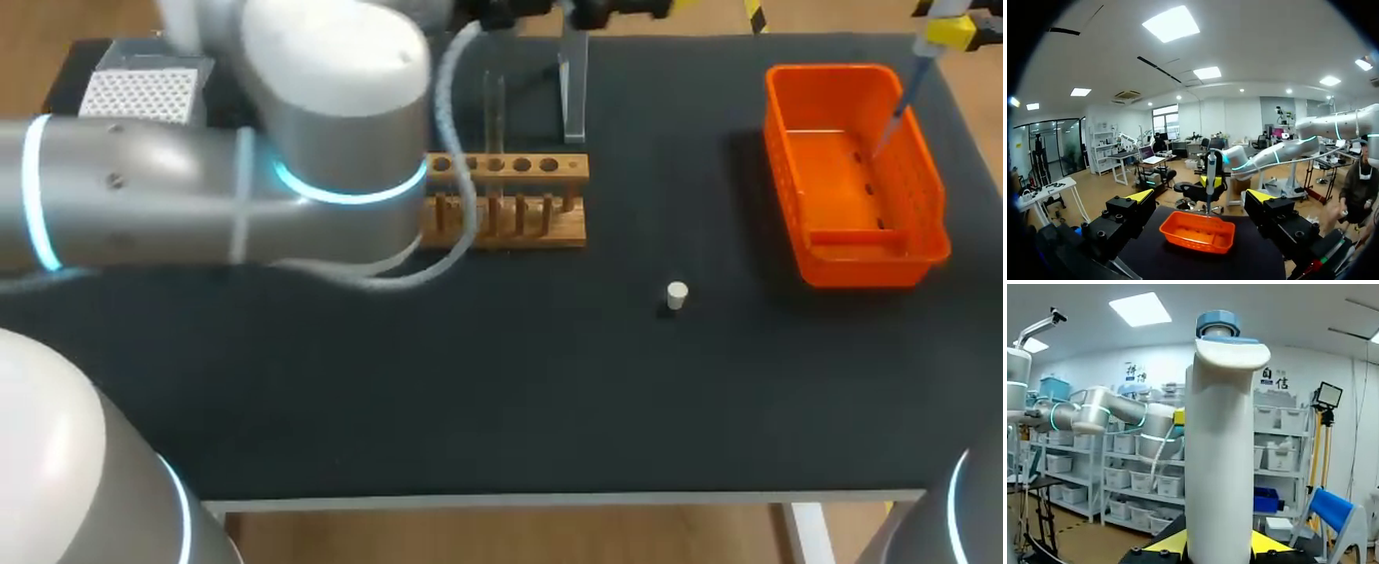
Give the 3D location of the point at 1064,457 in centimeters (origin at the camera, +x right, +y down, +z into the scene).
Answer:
(-204.3, 44.6, 294.7)

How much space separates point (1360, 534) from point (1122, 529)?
270.3cm

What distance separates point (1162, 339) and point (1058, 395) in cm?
202.1

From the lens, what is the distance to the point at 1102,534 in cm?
215.4

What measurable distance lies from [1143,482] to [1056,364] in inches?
131.24

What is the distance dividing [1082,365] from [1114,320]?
1.434m

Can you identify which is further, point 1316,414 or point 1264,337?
point 1264,337

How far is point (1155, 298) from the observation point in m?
2.020

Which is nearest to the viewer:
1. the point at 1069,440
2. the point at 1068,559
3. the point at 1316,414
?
the point at 1068,559

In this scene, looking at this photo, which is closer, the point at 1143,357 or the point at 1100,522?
the point at 1100,522

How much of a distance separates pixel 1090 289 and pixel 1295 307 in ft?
7.049

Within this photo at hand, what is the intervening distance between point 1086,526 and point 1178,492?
1.331 m

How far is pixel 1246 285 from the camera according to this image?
1709 mm

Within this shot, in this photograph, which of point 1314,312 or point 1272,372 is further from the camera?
point 1272,372

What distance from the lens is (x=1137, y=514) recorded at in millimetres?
2316

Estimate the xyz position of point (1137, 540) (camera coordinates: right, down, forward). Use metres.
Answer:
(-0.663, 1.289, 2.150)

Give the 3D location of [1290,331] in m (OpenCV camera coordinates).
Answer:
(1.164, -1.185, 2.327)

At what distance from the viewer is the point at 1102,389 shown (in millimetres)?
796

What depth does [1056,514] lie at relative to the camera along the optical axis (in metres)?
2.475

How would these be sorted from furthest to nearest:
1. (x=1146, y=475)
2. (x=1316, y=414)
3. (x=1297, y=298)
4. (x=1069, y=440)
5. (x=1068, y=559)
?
(x=1069, y=440)
(x=1146, y=475)
(x=1316, y=414)
(x=1297, y=298)
(x=1068, y=559)

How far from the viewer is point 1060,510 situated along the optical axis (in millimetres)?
2656

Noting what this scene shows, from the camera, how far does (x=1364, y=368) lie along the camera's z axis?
7.738 ft

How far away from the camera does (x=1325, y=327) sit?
2.012 metres
